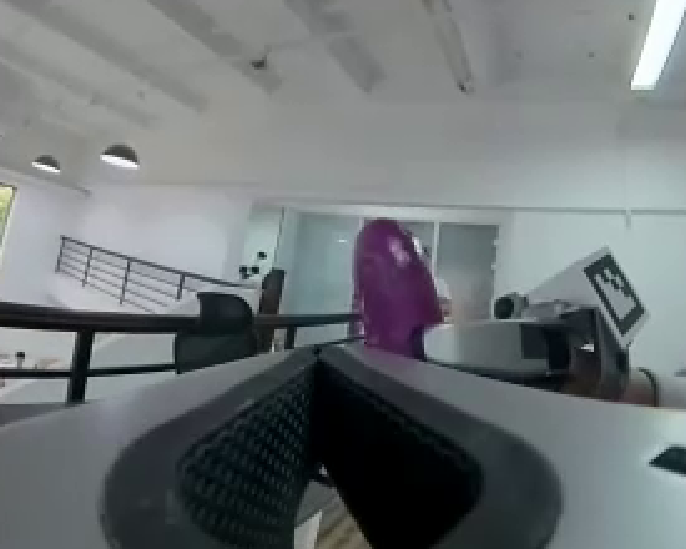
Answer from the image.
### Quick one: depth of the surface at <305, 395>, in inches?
4.3 in

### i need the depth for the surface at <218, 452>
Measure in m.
0.078 m

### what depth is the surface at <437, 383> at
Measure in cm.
9.7 cm

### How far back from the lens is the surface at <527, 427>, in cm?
7.5 cm

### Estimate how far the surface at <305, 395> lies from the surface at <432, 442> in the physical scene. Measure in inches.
1.6 in

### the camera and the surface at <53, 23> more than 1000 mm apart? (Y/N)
Y

